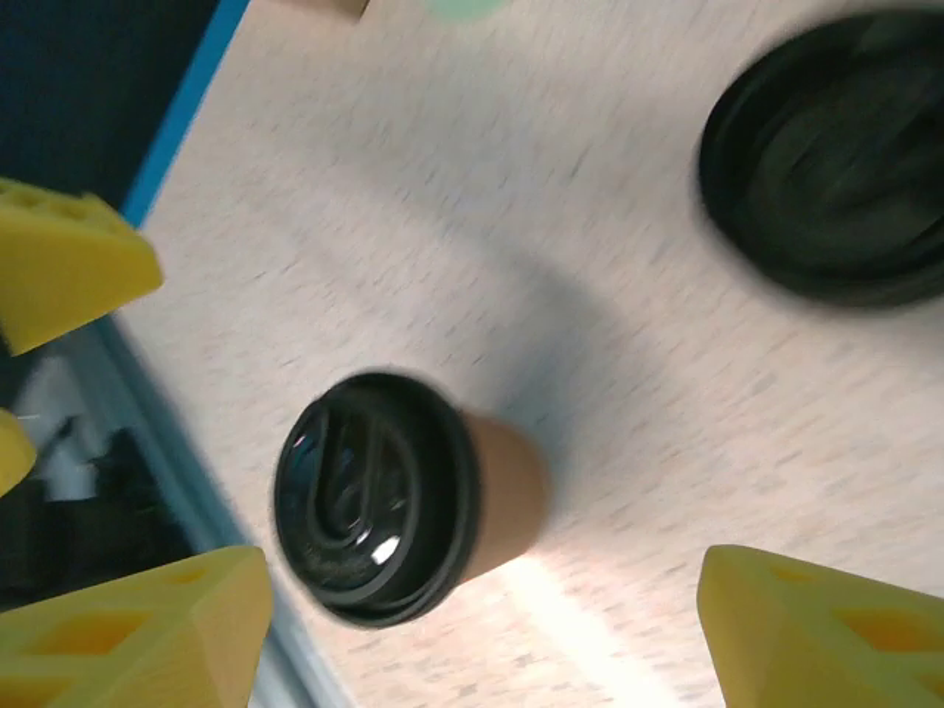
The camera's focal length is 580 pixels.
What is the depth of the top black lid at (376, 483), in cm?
19.0
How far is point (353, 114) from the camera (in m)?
0.391
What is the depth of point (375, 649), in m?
0.303
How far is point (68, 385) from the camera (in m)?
0.568
